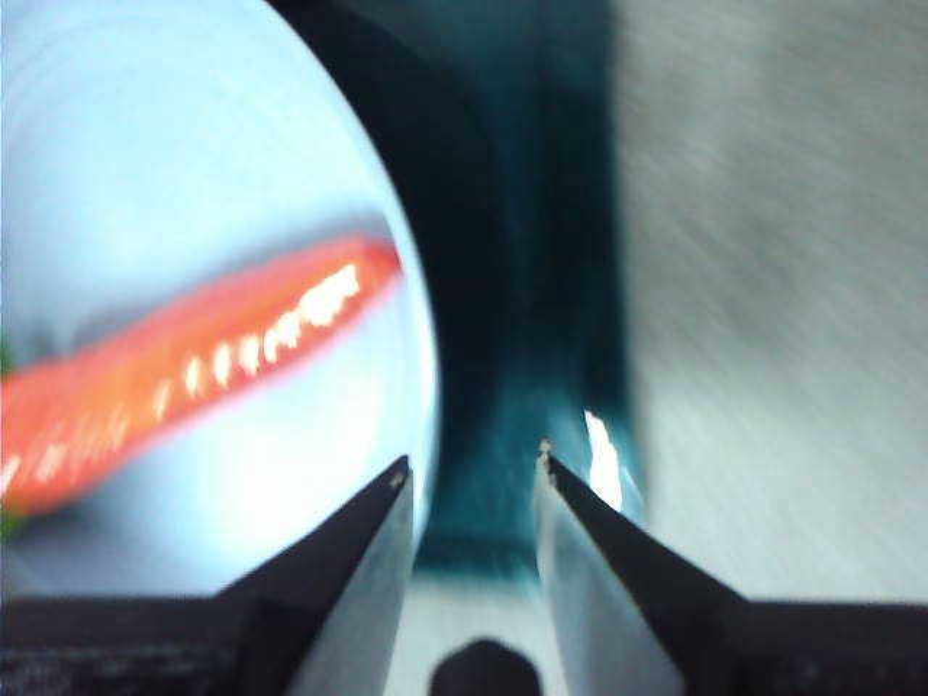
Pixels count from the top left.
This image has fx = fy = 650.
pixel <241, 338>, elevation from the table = 2.5 cm
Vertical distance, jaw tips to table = 3.9 cm
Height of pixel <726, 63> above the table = 0.0 cm
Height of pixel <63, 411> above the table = 3.2 cm
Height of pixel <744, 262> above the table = 0.0 cm
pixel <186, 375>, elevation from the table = 2.5 cm
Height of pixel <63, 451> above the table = 3.1 cm
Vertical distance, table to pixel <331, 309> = 2.3 cm
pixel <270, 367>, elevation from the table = 2.2 cm
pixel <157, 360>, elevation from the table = 2.7 cm
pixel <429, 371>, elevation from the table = 1.9 cm
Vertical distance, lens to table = 14.4 cm
